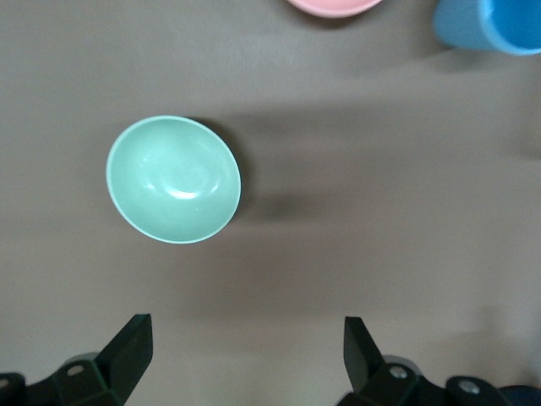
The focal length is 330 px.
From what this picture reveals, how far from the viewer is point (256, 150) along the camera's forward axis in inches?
14.67

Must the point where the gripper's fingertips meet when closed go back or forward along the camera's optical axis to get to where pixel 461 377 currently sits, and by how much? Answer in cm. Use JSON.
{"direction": "back", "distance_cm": 6.3}

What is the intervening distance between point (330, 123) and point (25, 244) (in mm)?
410

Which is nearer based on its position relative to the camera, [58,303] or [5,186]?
[5,186]

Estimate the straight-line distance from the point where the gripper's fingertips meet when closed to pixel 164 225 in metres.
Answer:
0.232

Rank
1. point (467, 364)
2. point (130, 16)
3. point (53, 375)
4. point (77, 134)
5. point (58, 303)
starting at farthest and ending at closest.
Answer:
point (467, 364) → point (58, 303) → point (77, 134) → point (130, 16) → point (53, 375)

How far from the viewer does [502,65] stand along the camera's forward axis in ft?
1.108

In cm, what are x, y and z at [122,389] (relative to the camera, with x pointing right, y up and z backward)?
(-5.6, -6.9, -12.1)

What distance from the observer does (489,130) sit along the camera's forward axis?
1.188 feet

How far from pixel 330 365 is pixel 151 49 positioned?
48.1 cm

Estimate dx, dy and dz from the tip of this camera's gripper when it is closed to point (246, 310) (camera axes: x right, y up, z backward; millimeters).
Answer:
(-26, -88, -289)

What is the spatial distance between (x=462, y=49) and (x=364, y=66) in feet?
0.330

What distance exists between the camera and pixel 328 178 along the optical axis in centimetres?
38.3

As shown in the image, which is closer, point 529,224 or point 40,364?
point 529,224

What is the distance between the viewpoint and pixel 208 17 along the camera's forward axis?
0.323m

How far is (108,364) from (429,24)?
1.254 feet

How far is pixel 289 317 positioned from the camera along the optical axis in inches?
17.99

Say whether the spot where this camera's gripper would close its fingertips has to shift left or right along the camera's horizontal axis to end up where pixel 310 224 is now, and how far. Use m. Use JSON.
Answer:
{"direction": "right", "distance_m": 0.058}

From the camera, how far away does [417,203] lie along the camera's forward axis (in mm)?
394

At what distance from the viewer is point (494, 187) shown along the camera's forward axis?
386 mm

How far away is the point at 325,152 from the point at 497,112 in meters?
0.192

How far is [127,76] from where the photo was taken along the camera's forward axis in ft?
1.127

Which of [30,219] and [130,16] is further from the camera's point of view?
[30,219]

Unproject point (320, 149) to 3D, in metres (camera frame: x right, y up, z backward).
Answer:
(0.054, 0.062, -0.370)

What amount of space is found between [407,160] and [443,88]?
83 millimetres

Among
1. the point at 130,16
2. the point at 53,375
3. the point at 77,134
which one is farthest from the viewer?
the point at 77,134

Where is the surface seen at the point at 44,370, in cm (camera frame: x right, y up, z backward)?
(-34.9, -25.4, -49.6)
